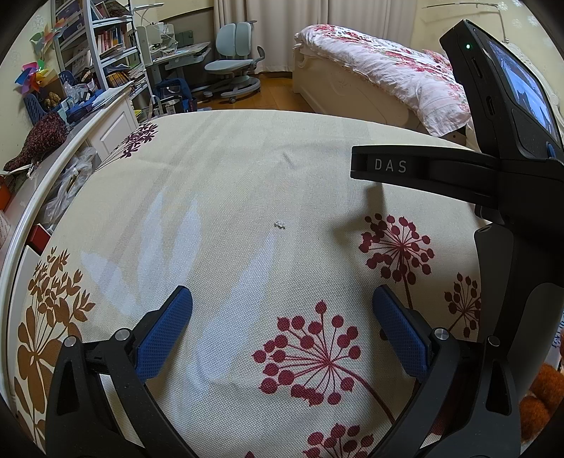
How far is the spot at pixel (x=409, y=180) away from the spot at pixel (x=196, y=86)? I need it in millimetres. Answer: 2716 mm
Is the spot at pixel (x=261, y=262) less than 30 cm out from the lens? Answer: yes
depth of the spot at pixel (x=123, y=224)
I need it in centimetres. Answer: 14.0 cm
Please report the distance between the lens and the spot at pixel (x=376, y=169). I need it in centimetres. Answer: 10.2 cm
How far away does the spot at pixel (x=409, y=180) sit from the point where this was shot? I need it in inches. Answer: 3.3 in
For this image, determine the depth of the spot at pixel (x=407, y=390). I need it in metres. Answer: 0.075 m
